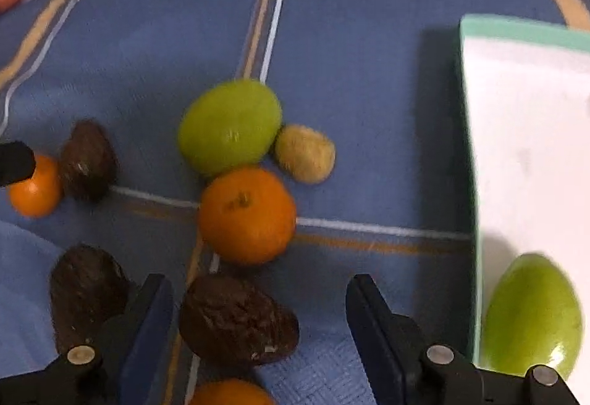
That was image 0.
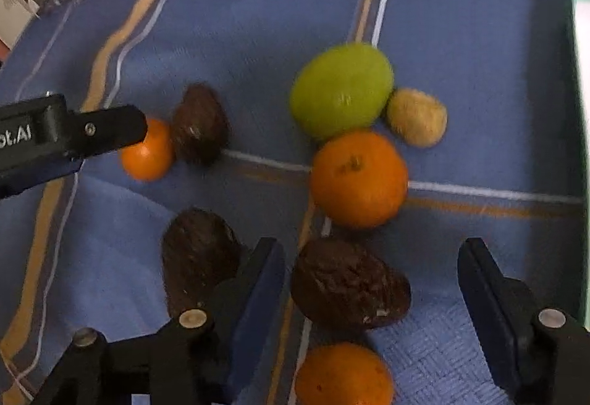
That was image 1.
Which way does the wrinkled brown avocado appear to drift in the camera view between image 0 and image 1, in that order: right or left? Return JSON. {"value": "right"}
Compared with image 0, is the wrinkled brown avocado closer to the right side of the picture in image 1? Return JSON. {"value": "yes"}
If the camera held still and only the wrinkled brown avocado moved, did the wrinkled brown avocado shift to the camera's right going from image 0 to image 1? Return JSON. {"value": "yes"}
